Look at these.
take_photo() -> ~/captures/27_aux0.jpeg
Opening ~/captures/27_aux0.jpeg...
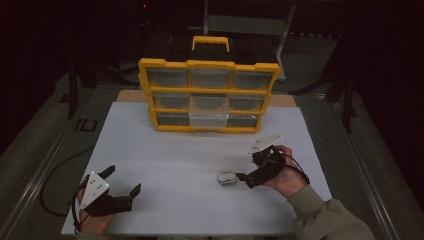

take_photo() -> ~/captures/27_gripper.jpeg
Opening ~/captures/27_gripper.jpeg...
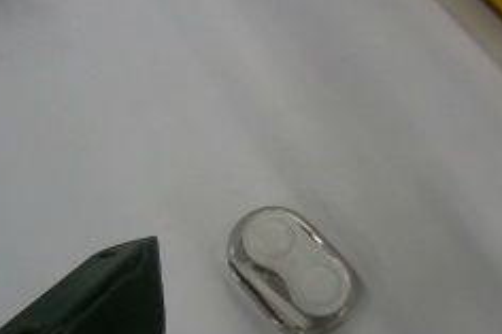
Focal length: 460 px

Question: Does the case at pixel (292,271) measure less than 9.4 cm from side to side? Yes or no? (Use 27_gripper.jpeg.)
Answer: Yes

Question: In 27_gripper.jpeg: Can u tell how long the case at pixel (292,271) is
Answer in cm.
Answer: ~6.3 cm

